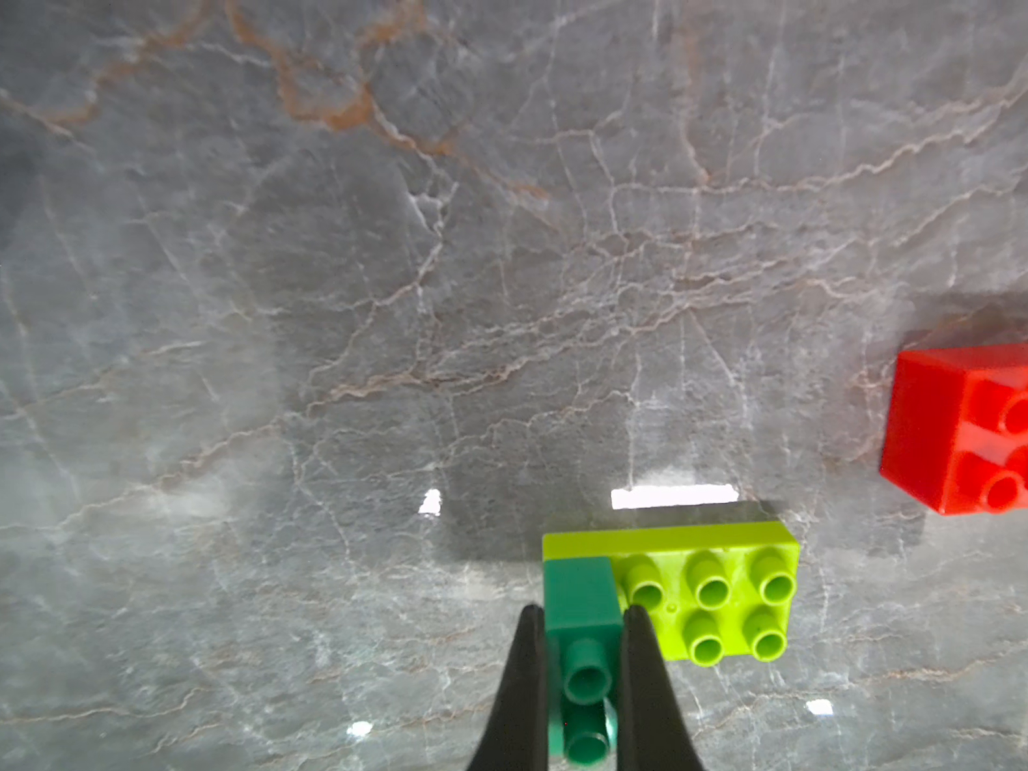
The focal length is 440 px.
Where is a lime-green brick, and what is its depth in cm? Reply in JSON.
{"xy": [711, 579], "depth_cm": 9.3}
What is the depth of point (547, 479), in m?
0.10
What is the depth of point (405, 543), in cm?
10.0
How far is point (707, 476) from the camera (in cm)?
10.2
